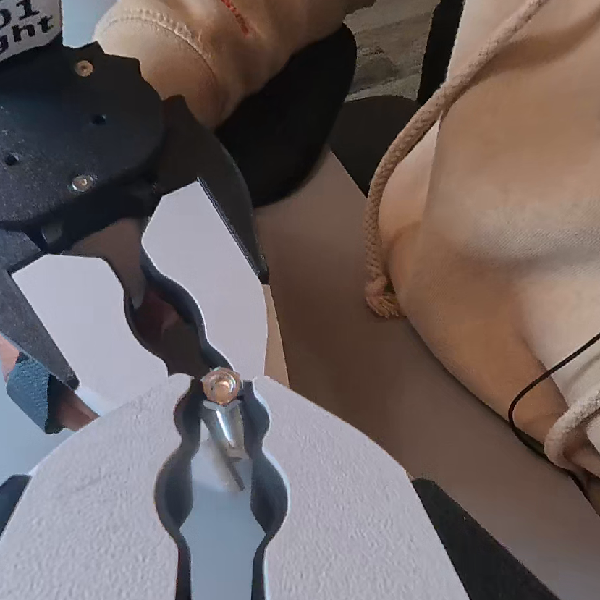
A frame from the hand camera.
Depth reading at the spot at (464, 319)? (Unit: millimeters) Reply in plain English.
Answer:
266 mm, roughly.
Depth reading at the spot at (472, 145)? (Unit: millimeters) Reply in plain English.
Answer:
263 mm, roughly.
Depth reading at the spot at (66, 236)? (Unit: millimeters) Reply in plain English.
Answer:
186 mm, roughly.
